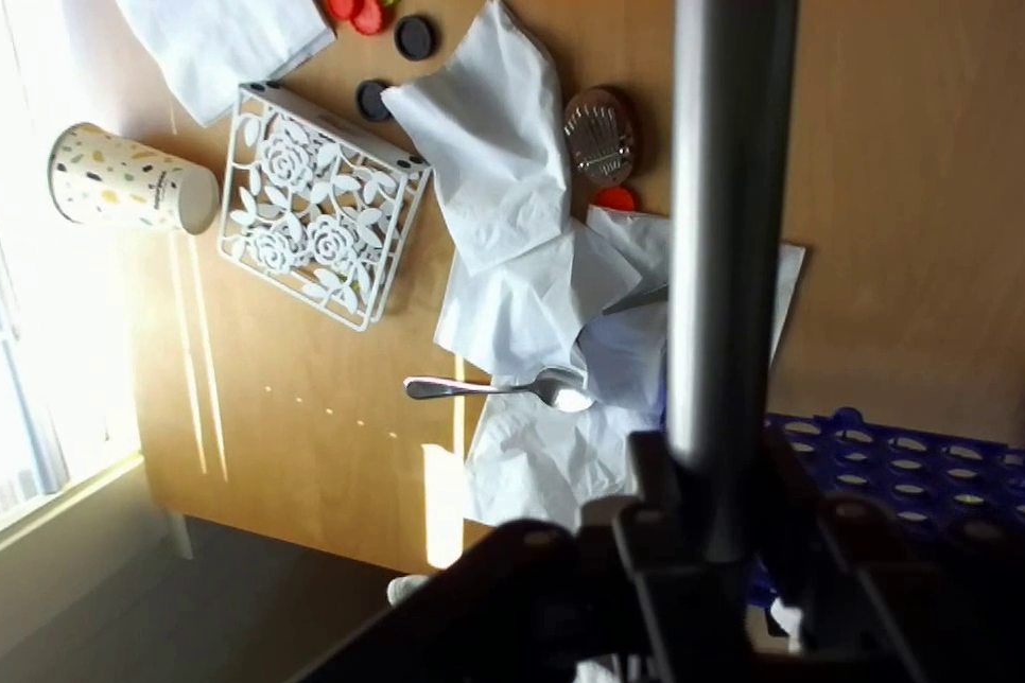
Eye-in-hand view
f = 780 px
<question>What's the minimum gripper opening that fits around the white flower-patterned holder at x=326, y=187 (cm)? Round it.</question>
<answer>About 16 cm across.</answer>
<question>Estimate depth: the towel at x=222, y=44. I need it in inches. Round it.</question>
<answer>About 25 in from the camera.</answer>
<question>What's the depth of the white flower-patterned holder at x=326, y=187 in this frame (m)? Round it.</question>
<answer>Somewhere near 0.63 m.</answer>
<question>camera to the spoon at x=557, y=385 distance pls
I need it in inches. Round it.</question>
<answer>Looks like 26 in.</answer>
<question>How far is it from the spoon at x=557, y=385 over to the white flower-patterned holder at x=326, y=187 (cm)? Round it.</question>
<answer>The distance is about 25 cm.</answer>
